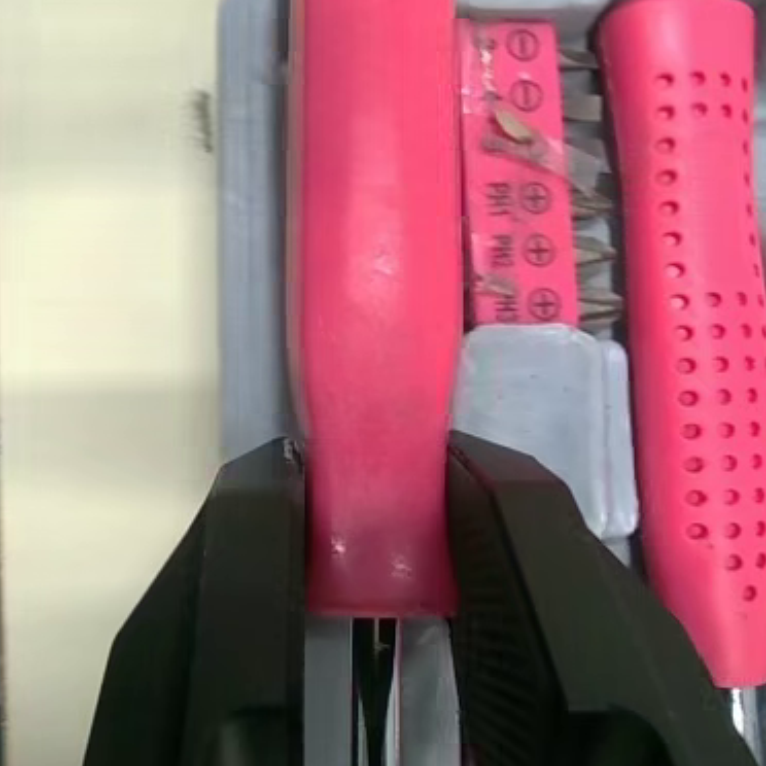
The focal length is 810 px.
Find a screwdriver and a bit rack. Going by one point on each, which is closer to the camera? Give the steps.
Screwdriver: pixel (369, 258), depth ≈ 9.0 cm
Bit rack: pixel (521, 198), depth ≈ 11.5 cm
Comparison: 9.0 < 11.5
Answer: screwdriver
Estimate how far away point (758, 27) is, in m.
0.121
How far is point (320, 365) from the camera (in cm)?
8.9
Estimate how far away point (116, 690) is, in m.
0.062
